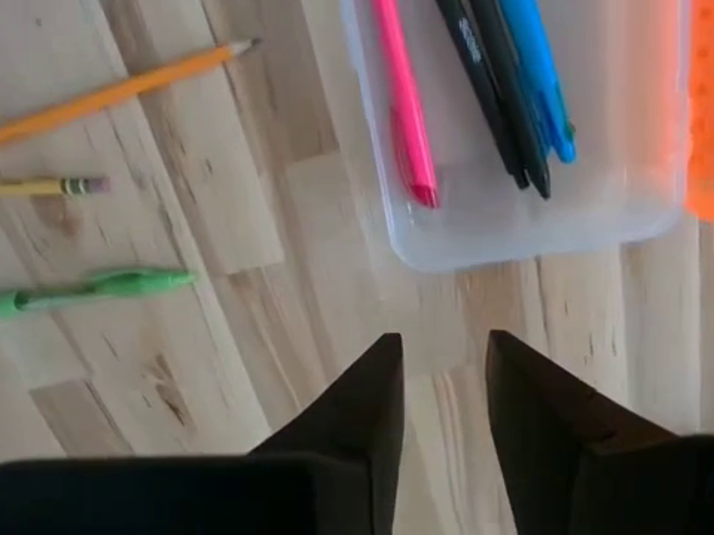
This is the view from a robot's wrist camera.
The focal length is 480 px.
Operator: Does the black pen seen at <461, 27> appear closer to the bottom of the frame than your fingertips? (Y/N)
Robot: N
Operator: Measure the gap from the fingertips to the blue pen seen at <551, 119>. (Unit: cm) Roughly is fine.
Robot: 15
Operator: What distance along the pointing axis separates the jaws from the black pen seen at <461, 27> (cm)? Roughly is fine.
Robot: 14
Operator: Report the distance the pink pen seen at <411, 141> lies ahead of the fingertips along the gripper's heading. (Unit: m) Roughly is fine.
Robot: 0.14
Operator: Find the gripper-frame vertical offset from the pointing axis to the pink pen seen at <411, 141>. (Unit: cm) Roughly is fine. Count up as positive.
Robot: 3
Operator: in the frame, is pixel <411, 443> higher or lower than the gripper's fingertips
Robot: lower
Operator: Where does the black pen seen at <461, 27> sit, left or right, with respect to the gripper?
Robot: right
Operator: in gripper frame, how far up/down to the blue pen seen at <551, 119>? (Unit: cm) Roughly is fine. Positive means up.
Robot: 4
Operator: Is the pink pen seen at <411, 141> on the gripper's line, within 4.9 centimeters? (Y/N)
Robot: Y
